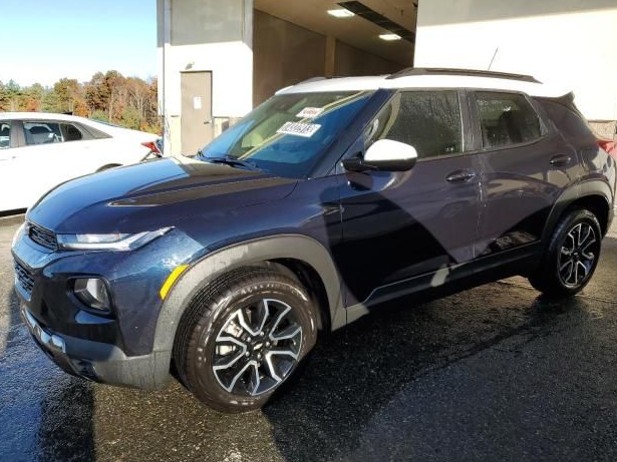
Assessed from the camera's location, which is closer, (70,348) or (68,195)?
(70,348)

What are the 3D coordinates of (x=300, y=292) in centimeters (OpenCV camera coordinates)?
(-4, 32, 272)

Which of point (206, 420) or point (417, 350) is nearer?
point (206, 420)

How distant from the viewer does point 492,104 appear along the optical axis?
3662 mm

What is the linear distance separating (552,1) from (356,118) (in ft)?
22.5

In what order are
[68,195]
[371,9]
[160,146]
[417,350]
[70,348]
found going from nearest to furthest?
[70,348]
[68,195]
[417,350]
[160,146]
[371,9]

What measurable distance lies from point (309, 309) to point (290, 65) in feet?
49.6

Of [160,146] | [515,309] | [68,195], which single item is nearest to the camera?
[68,195]

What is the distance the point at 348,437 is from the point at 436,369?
918mm

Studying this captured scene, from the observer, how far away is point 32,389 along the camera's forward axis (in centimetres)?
296

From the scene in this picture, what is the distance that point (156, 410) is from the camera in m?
2.75

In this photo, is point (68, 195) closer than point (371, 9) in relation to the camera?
Yes

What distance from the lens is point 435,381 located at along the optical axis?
10.0 feet

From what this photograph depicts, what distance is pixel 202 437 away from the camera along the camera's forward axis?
2520mm

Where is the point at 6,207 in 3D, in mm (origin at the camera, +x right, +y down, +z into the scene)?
(-4202, -321, 7257)

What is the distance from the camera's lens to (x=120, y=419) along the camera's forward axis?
2674 mm

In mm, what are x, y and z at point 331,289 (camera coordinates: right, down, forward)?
(127, 320, 2868)

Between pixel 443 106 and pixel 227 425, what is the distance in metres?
2.36

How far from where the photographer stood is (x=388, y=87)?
3218 mm

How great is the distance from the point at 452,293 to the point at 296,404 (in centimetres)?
139

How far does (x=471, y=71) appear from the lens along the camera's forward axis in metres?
3.70

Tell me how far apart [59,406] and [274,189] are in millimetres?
1633

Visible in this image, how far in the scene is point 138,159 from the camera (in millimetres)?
8293
